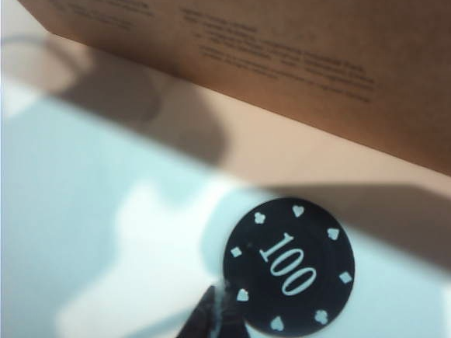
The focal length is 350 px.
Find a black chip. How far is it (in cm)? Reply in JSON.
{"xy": [297, 233], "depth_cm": 9.9}
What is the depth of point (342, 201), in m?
0.101
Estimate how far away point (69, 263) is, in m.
0.111
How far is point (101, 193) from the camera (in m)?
0.117
